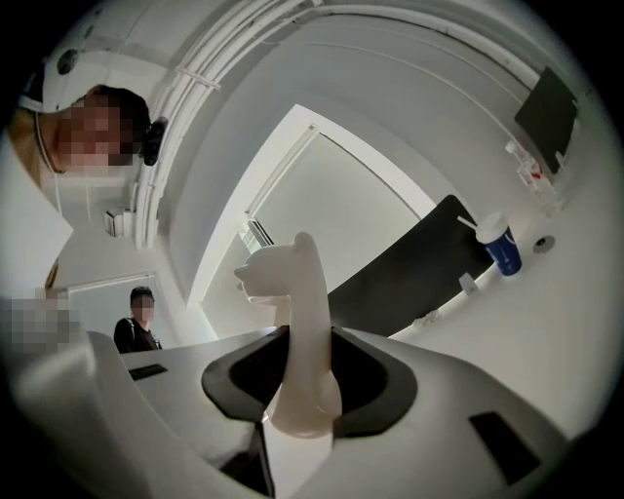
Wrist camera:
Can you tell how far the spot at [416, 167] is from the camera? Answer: 380 mm.
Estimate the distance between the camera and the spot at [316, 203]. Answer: 752 mm.
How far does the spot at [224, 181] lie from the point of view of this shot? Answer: 778 mm.
